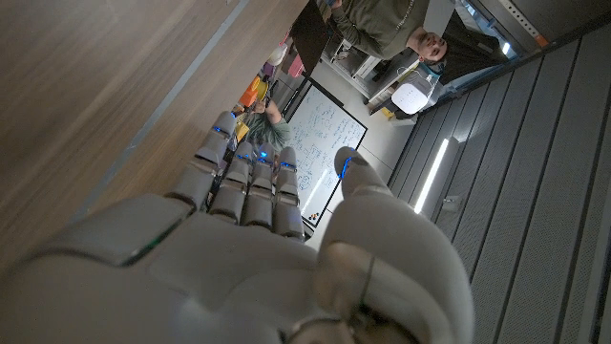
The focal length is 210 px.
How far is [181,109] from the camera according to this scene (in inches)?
12.56

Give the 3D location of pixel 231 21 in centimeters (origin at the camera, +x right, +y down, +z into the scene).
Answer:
(-10.5, -21.6, 31.8)

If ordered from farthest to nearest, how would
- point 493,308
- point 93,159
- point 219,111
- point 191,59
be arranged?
point 493,308, point 219,111, point 191,59, point 93,159

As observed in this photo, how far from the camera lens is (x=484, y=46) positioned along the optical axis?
2007 millimetres

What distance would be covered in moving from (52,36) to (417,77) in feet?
8.70

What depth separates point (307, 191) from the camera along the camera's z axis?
7.161 feet

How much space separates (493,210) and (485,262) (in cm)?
36.5

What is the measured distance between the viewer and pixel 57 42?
13.2cm

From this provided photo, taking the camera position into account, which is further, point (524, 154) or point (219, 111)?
point (524, 154)

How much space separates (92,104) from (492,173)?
2.23 meters

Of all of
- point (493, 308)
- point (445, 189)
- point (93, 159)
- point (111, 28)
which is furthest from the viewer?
point (445, 189)

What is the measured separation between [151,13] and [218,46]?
0.15 meters

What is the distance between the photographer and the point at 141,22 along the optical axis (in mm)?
178

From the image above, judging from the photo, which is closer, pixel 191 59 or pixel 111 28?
pixel 111 28

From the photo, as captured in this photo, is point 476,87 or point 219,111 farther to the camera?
point 476,87

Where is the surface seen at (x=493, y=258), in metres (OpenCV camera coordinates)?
(1.210, 0.474, 1.335)

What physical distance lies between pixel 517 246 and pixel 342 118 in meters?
1.56

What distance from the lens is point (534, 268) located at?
112.4 cm

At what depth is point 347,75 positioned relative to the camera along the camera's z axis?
117.15 inches

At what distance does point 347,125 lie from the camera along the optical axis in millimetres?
2176

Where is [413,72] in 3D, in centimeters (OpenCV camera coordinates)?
(119.7, -103.3, 225.2)

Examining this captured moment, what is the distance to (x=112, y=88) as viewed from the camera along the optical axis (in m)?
0.18

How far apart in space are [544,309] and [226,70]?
1630 millimetres
